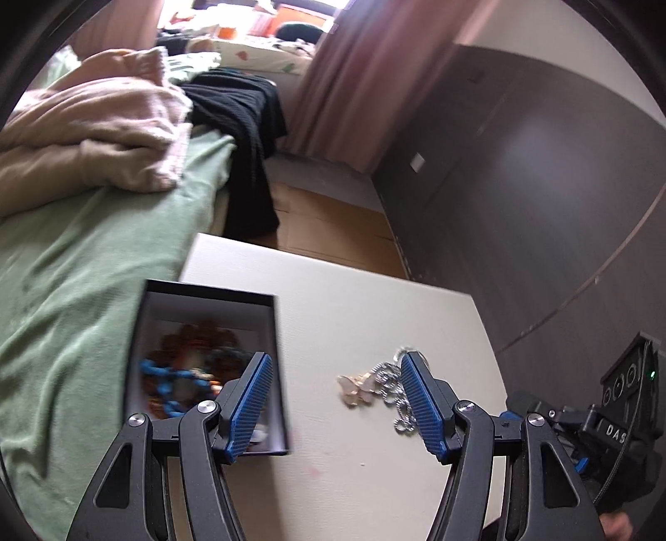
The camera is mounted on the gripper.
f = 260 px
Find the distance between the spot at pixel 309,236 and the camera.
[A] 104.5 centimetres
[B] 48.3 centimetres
A
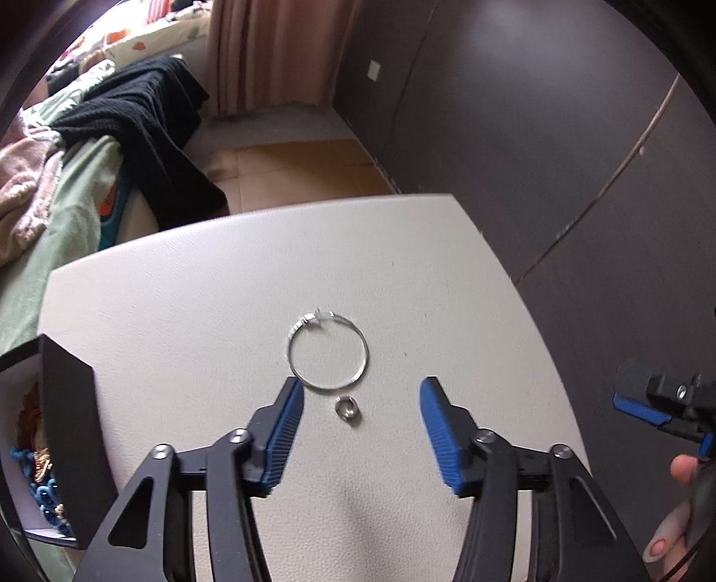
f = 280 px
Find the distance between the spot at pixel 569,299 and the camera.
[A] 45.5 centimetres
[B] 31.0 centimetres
A
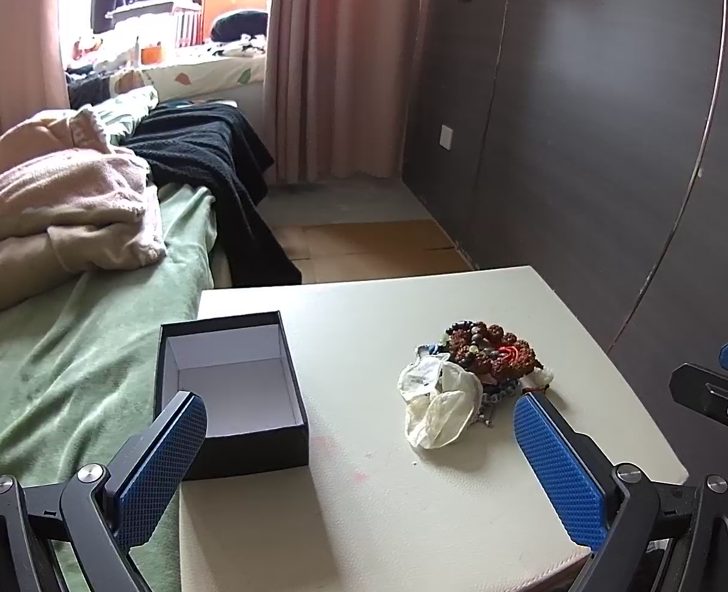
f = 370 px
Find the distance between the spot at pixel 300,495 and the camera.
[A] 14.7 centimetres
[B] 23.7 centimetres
B
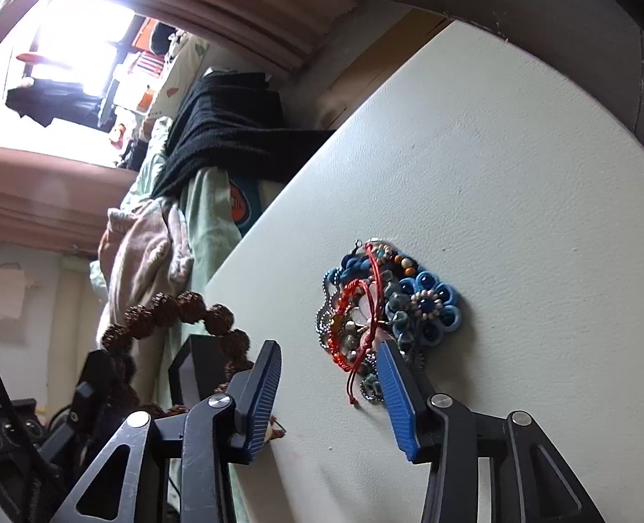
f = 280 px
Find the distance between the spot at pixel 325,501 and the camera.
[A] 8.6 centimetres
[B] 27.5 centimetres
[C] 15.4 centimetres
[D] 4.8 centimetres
C
